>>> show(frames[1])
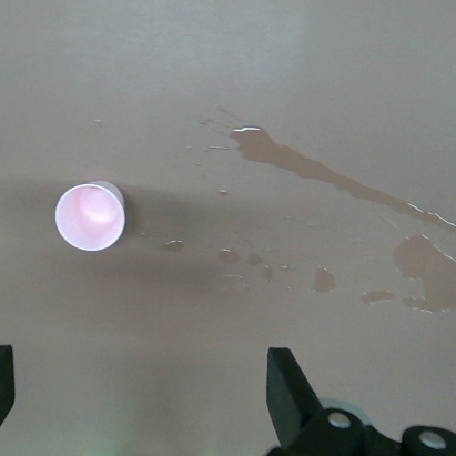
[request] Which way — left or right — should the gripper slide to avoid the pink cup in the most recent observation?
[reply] right
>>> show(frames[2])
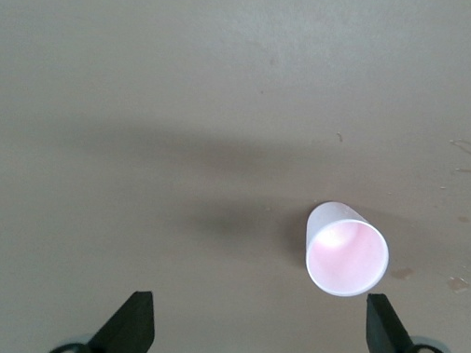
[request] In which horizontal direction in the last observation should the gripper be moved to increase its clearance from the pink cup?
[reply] left
